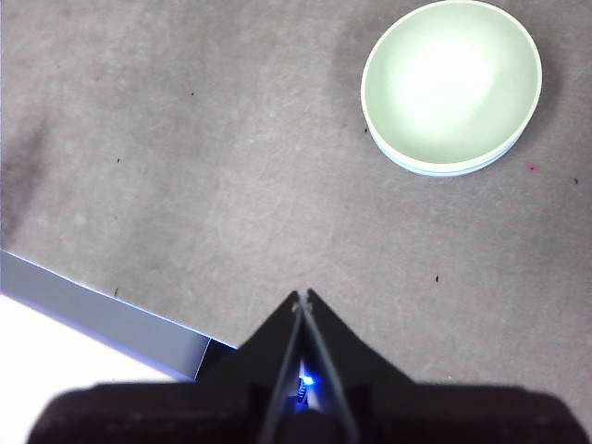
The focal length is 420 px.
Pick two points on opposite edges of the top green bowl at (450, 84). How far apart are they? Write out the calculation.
Real size ≈ 14.2 cm
Opposite edges: (361, 88), (541, 88)
Size in pixels = 541 - 361 = 180 px
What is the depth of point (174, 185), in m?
0.48
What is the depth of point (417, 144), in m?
0.40
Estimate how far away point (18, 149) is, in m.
0.56
